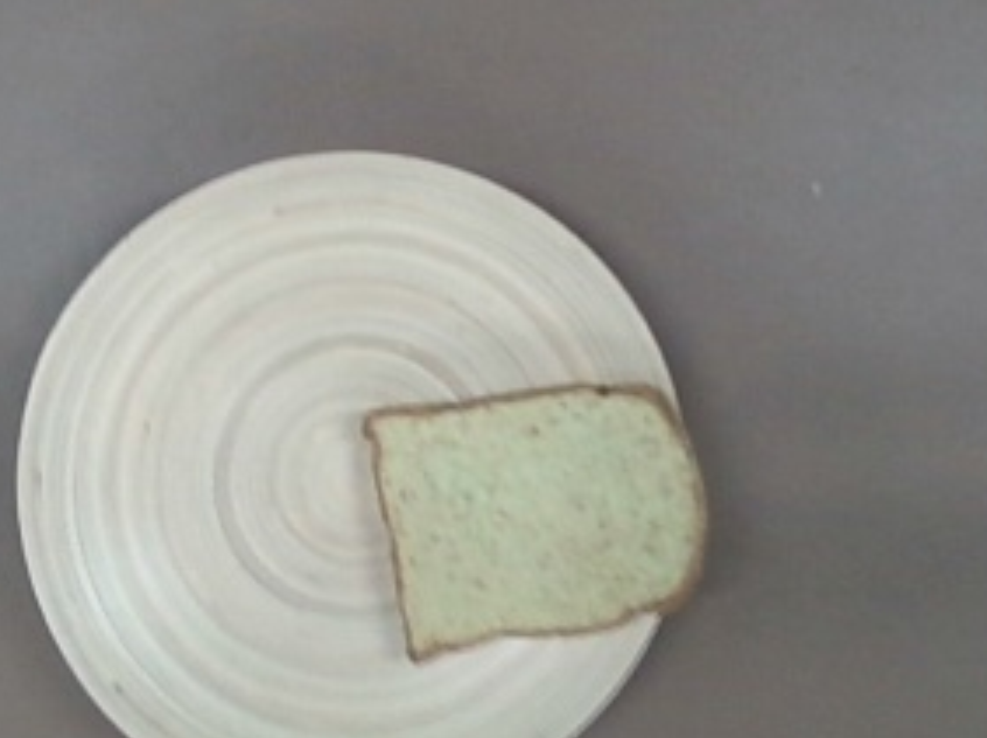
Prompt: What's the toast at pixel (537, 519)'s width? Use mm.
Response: Approx. 146 mm

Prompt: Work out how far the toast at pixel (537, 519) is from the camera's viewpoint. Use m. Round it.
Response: Approx. 0.62 m

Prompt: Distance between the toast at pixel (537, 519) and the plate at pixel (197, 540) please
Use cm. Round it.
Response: Approx. 16 cm

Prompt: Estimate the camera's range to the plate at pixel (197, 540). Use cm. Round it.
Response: Approx. 64 cm

